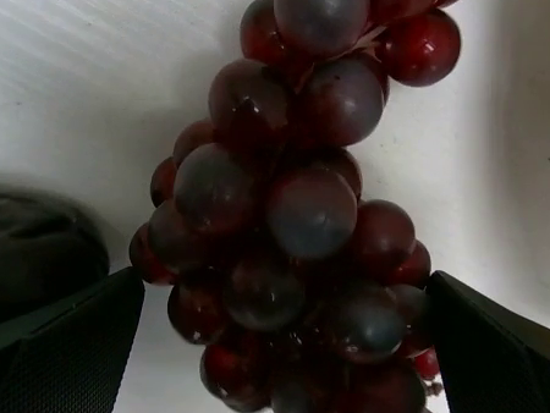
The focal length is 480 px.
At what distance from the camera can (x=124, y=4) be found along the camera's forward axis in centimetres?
12.4

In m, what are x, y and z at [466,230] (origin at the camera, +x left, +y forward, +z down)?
(-0.070, 0.170, 0.009)

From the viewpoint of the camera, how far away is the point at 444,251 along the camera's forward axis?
174mm

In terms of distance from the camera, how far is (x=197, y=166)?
4.09 inches

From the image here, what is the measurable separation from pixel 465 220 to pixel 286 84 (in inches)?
3.75

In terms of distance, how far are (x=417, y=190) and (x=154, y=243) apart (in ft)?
0.294

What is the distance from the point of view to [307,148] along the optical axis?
4.35 inches

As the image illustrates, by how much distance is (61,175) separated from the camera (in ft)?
0.477

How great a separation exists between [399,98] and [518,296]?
10.5 cm

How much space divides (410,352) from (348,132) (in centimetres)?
6.0

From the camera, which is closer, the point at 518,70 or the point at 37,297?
the point at 37,297

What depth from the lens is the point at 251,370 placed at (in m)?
0.121

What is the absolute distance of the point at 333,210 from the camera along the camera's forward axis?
9.8 cm

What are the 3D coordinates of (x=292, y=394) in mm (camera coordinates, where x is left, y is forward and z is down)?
(-4, 114, 45)

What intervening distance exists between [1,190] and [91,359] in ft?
0.209

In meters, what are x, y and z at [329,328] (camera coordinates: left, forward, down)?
(-0.013, 0.108, 0.028)

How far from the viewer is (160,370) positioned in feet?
0.625

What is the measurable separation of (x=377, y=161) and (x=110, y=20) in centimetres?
8.6

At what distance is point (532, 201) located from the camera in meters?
0.167

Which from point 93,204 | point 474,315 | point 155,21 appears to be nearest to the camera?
point 474,315

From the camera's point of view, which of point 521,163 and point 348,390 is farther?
point 521,163

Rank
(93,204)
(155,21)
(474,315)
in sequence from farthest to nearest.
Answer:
(93,204) → (155,21) → (474,315)

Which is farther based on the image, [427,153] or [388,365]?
[427,153]
